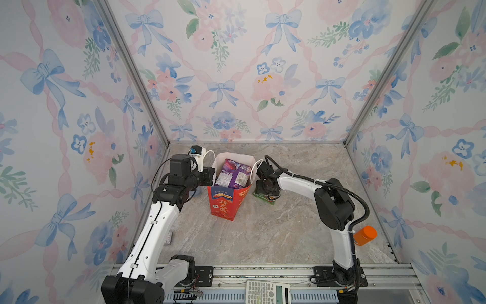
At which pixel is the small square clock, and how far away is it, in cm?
(168, 240), 82.0 cm
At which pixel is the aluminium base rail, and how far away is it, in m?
(222, 284), 0.741 m
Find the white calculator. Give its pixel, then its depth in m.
(257, 292), 0.711 m
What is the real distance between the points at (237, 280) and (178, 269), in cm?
27.2
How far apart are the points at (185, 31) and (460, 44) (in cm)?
97.5
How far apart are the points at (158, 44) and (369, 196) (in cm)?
129.3
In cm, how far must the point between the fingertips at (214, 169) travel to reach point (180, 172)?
22.5
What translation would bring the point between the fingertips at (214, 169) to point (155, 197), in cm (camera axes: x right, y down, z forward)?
-11.5, 6.4, -26.2
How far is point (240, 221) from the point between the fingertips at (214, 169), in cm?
30.4
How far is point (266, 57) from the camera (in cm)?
87.8
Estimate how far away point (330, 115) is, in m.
1.116
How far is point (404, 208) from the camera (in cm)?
82.3
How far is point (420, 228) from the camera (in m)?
0.730
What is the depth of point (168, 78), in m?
0.940
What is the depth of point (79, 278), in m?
0.613
